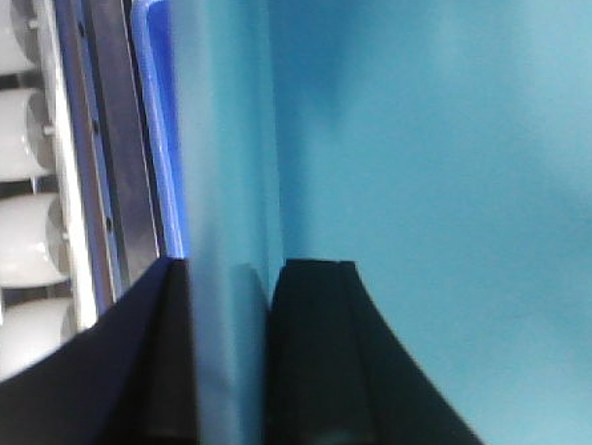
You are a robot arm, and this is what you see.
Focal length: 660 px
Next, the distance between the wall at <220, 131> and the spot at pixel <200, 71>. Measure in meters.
Close to 0.010 meters.
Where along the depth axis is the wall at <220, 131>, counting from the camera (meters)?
Estimated at 0.101 meters.
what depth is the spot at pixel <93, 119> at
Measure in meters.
Looks like 0.233 meters.
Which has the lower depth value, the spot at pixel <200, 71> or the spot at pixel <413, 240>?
Should be the spot at pixel <200, 71>.
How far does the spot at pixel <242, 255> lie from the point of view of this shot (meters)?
Roughly 0.098 meters from the viewpoint.
